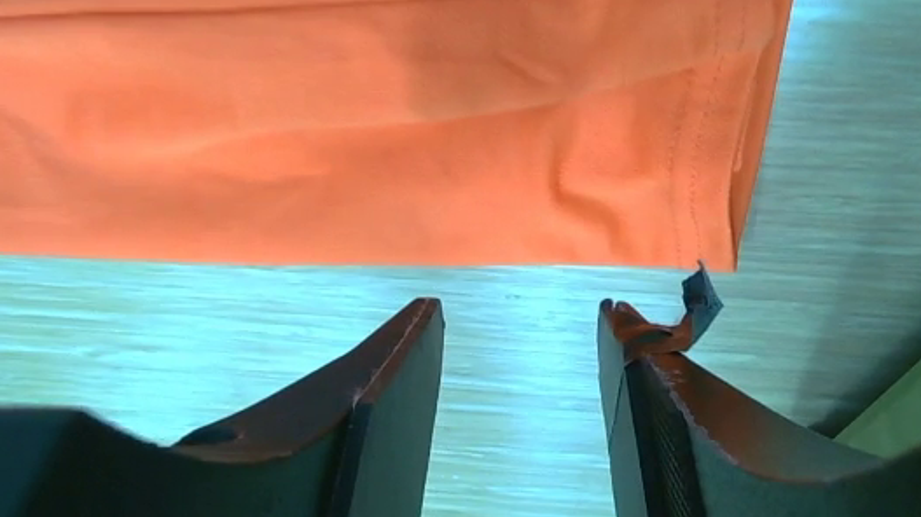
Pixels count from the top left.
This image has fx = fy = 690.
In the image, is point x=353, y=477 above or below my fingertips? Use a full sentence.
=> In the image, point x=353, y=477 is below the fingertips.
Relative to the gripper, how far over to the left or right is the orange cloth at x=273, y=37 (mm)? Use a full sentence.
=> With respect to the gripper tips, the lateral displacement of the orange cloth at x=273, y=37 is 65 millimeters left.
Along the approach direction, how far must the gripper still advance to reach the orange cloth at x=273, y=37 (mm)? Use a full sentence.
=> The gripper's remaining advance to be level with the orange cloth at x=273, y=37 is 70 millimeters.
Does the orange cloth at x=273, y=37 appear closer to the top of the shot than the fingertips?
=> Yes.
